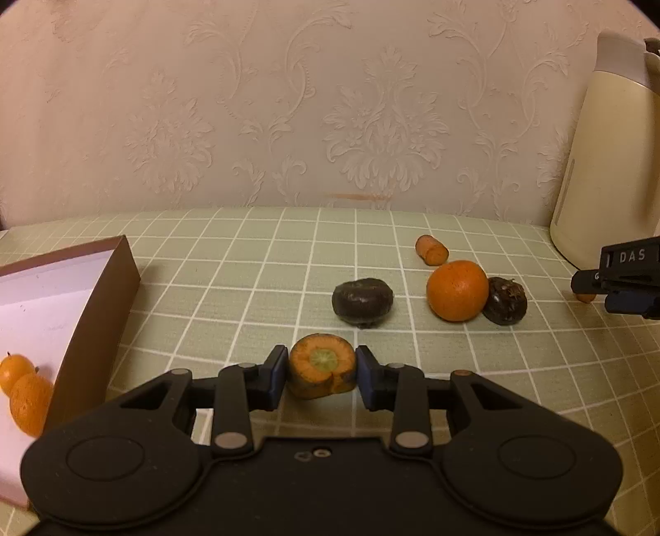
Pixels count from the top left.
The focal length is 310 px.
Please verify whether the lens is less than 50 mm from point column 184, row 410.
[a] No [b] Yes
[a] No
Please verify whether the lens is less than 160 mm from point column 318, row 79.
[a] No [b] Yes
[a] No
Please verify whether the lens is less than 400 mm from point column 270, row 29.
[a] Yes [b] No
[a] Yes
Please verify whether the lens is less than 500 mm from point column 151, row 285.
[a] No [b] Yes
[b] Yes
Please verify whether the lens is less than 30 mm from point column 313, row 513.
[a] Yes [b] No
[b] No
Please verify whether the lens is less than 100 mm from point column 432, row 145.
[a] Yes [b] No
[b] No
